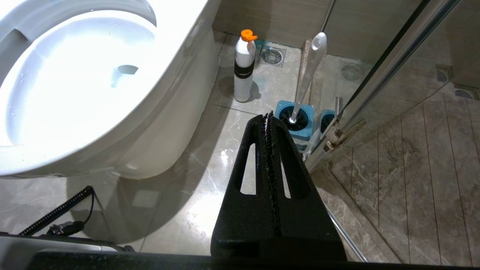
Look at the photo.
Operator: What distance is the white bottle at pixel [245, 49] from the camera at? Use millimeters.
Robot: 658 millimeters
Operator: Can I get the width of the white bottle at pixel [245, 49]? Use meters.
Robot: 0.055 meters
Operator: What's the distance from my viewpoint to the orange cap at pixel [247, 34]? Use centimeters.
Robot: 64.6 centimeters
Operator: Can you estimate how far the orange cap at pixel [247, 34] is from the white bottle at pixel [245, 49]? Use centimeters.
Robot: 3.9 centimeters
